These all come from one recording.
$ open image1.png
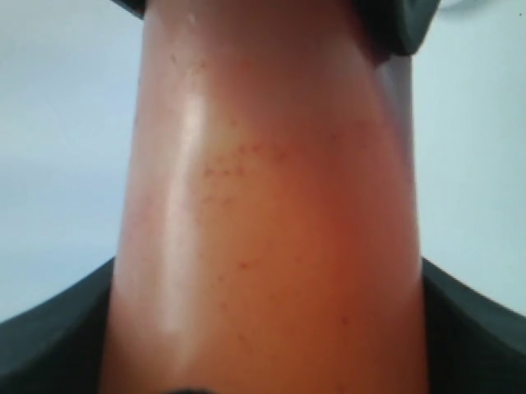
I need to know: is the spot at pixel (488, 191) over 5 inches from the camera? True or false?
True

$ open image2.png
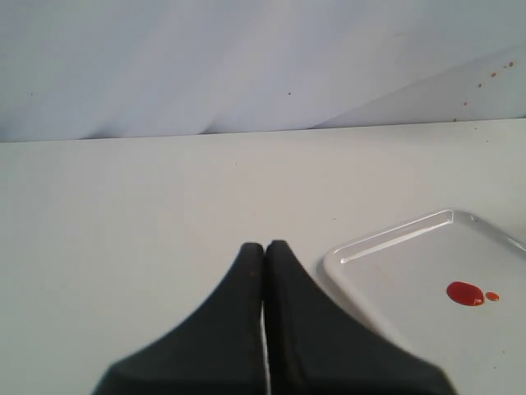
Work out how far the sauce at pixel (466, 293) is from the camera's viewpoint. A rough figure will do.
Maybe 14 inches.

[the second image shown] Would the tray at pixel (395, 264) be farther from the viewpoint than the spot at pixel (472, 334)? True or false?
True

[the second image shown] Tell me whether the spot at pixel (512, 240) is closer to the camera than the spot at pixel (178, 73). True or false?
True

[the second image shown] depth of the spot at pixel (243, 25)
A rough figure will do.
Approximately 24 inches.

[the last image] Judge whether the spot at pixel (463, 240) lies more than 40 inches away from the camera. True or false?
False

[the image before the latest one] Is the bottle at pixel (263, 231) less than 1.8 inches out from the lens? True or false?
False

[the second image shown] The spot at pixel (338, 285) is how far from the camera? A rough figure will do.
The camera is 15 inches from the spot at pixel (338, 285).

